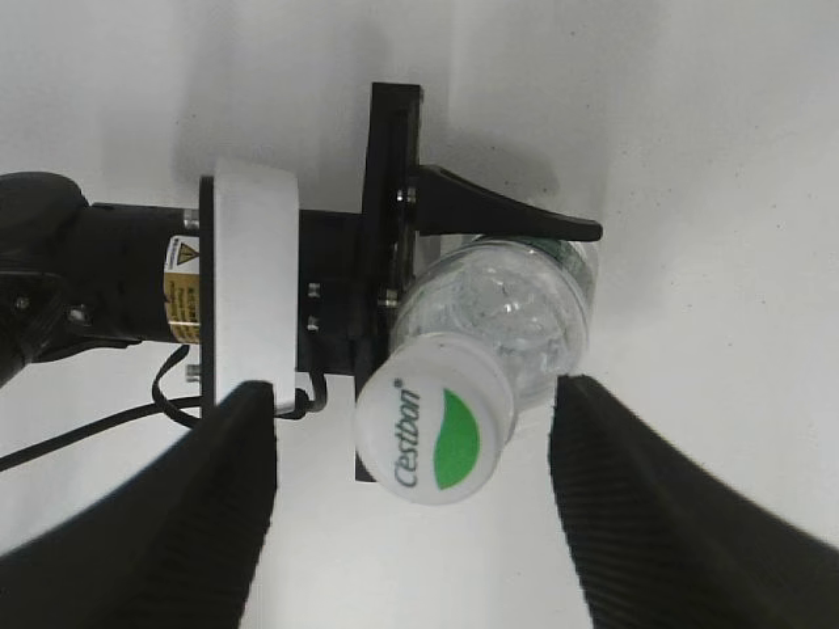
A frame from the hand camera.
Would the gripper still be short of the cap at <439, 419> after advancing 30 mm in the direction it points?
no
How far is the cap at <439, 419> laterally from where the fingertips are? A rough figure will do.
Approximately 5 mm right.
